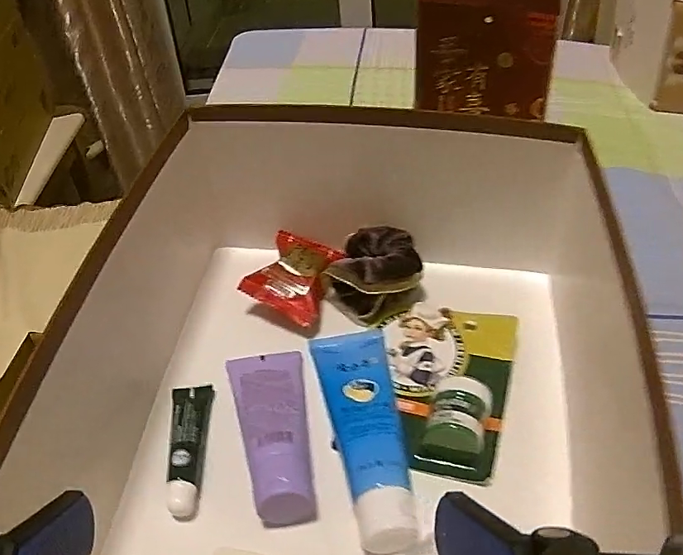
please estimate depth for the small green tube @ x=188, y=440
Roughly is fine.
32 cm.

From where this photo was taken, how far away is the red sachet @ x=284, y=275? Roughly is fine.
38 cm.

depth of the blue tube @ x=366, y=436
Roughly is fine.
31 cm.

